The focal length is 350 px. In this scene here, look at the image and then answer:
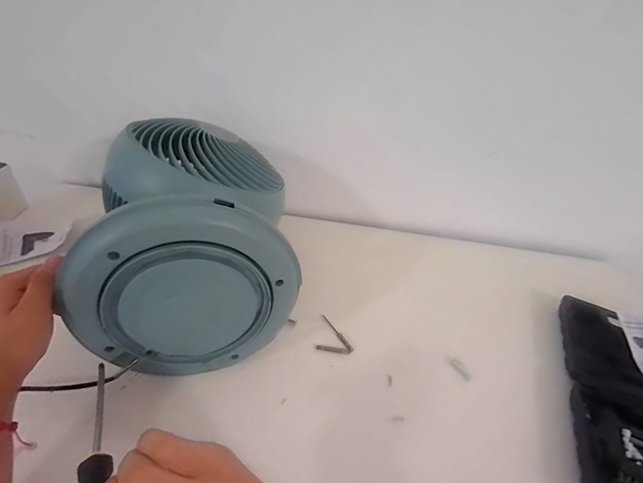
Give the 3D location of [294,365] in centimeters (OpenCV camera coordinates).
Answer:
(-3.7, 16.9, 47.6)

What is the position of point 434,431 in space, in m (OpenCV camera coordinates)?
(0.144, 0.241, 0.446)

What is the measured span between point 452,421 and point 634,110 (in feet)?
2.582

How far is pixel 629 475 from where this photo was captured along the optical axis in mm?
398

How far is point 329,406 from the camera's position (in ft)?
1.475

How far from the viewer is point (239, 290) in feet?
1.255

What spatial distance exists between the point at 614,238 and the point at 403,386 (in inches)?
27.21

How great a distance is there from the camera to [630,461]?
0.412 meters

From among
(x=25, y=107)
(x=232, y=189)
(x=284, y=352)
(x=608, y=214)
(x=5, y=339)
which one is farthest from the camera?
(x=25, y=107)

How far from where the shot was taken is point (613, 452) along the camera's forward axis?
418mm

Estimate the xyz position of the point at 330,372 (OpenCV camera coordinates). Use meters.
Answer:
(0.012, 0.180, 0.479)

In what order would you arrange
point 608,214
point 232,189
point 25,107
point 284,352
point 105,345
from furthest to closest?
point 25,107
point 608,214
point 284,352
point 232,189
point 105,345

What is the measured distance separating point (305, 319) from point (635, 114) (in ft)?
2.765

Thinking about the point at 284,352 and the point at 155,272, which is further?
the point at 284,352

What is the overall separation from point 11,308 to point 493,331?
610mm

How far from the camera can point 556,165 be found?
0.857 meters

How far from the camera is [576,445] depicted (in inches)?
17.01

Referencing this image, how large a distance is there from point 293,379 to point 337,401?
2.53 inches

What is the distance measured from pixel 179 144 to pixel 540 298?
64.4 centimetres

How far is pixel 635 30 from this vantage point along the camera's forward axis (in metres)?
0.723

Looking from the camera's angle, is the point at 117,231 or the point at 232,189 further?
the point at 232,189

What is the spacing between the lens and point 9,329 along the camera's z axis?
317 mm

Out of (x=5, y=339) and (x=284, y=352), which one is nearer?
(x=5, y=339)
